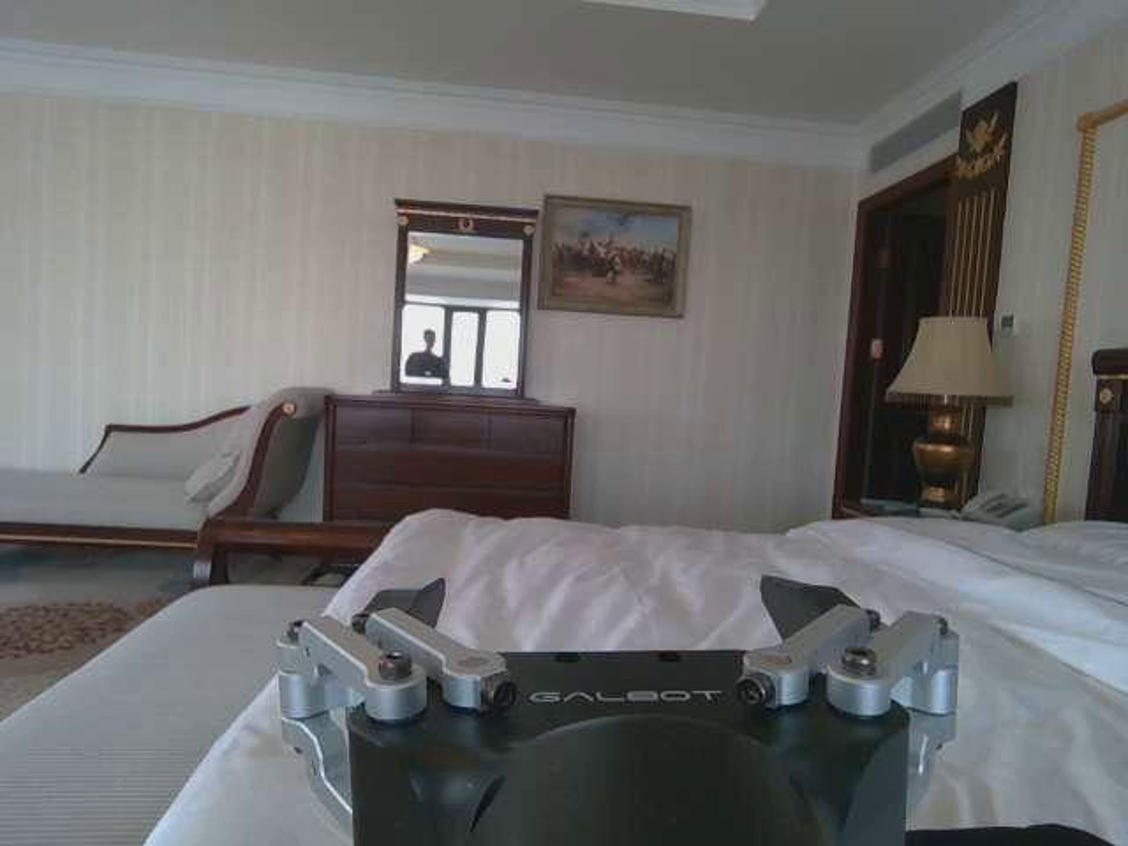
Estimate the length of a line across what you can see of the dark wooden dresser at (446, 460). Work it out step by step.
Actual size ~ 113.4 cm
Edges: (326, 456), (569, 466)
Size in pixels = sqrt((569 - 326)**2 + (466 - 456)**2) = 243 px
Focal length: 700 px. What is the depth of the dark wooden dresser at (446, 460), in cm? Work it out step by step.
Distance = focal length * actual size / size in pixels = 700 * 113.4 / 243 = 326.7 cm
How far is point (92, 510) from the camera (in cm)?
287.9
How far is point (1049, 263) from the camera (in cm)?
248.4
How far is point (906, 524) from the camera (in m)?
1.734
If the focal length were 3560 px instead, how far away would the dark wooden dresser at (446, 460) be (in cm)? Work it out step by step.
Distance = focal length * actual size / size in pixels = 3560 * 113.4 / 243 = 1661.3 cm
